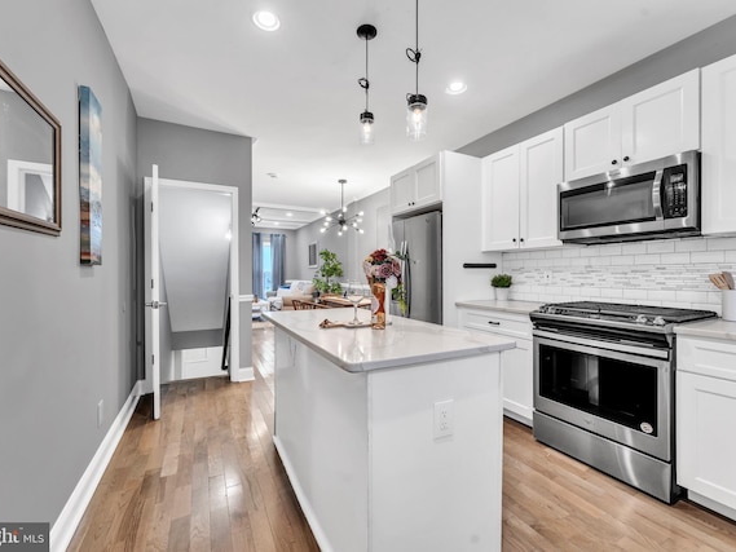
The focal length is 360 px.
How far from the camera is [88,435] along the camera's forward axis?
2.08 m

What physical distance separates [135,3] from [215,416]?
2995 millimetres

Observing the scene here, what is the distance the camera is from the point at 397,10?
2.13 metres

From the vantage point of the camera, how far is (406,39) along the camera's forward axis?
2383mm

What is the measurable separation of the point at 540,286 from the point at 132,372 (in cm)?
395

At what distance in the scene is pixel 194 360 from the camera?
4.46 meters

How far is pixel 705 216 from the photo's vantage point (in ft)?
6.79

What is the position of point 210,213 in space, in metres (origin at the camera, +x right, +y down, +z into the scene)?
(-1.91, -0.75, 4.39)

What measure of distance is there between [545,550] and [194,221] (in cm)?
444

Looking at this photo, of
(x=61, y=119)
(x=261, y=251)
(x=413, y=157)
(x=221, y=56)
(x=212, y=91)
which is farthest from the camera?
(x=261, y=251)

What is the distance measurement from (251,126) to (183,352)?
284cm

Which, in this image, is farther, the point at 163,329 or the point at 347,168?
the point at 347,168

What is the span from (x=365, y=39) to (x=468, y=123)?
1.72 m

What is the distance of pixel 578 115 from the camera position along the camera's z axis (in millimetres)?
3026

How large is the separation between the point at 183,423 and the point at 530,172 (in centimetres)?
363

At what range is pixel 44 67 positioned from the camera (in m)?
1.58

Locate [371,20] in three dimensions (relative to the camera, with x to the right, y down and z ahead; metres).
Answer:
(0.03, -1.57, 2.21)

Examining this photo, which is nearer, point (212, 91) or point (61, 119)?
point (61, 119)

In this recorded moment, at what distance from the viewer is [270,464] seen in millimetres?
2343

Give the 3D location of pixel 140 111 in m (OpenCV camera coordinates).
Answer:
(-2.23, -1.61, 3.57)

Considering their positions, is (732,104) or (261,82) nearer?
(732,104)

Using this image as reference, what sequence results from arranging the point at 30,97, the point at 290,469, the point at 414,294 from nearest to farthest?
the point at 30,97
the point at 290,469
the point at 414,294

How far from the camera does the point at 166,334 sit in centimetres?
436
